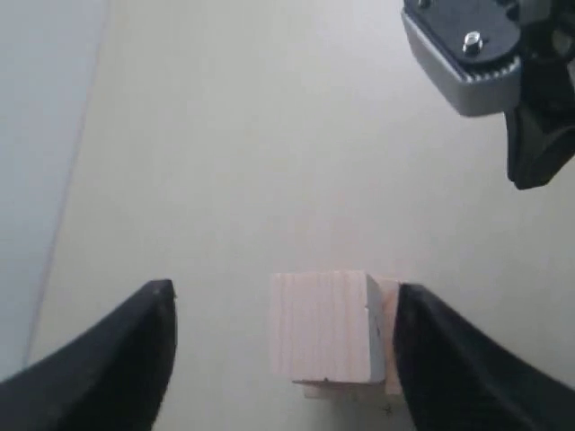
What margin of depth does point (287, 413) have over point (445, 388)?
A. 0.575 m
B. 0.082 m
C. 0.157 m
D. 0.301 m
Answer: D
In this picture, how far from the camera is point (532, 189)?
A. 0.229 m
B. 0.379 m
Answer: B
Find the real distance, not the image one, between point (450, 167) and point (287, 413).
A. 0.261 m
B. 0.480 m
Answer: A
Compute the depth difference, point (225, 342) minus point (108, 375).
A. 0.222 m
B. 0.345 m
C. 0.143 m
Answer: B
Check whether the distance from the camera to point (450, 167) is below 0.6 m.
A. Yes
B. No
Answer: A
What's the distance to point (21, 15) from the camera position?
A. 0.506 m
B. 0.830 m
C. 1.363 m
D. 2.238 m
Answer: A
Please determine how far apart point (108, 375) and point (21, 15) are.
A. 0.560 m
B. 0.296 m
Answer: A
